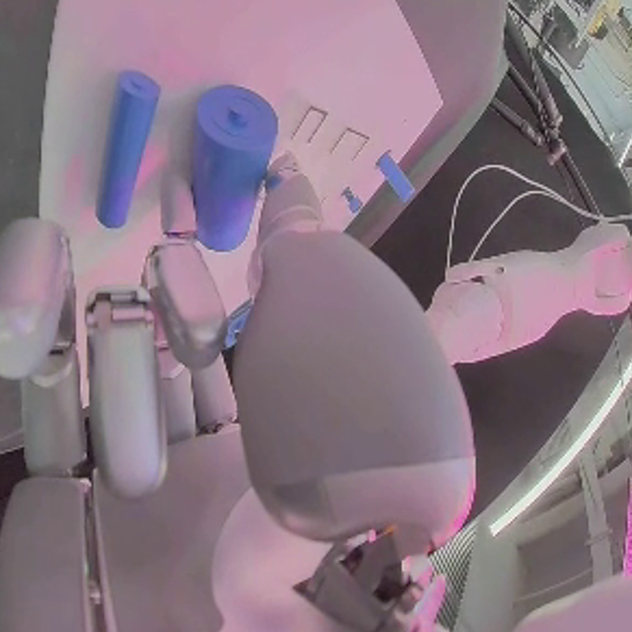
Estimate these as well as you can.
From the camera, how far is the surface at (450, 190)?
Answer:
72.2 cm
From the camera, how far is the thin blue rod @ (127, 148)?
Answer:
7.6 cm
From the camera, how far is the surface at (148, 211)?
Answer:
12.2 cm
From the camera, how far is the thick blue cylinder @ (231, 161)?
Answer:
9.4 cm
